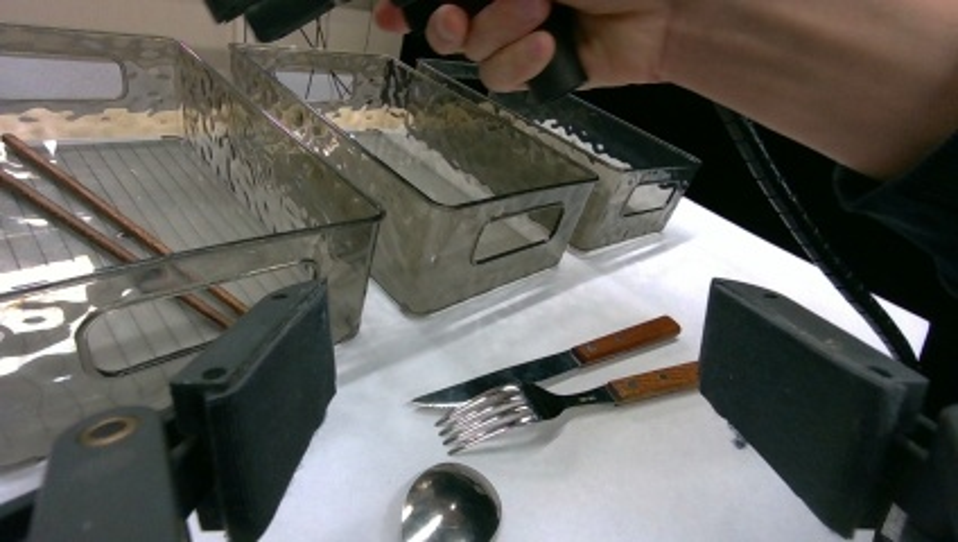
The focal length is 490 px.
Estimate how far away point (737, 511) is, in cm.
23.5
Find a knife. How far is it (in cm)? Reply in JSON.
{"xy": [656, 330], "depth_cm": 33.0}
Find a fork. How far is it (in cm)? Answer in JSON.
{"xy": [516, 405], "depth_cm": 23.4}
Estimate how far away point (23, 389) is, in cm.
15.3
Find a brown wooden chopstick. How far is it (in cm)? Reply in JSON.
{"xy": [25, 152], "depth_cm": 30.7}
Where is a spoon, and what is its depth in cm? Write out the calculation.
Pixel: (450, 509)
Endpoints: (405, 502), (498, 502)
Span in pixels = 498 − 405 = 93 px
Real span ≈ 3.8 cm
Depth = focal length × real span ÷ span in pixels = 490 × 3.8 ÷ 93 = 20.0 cm
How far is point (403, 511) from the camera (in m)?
0.19
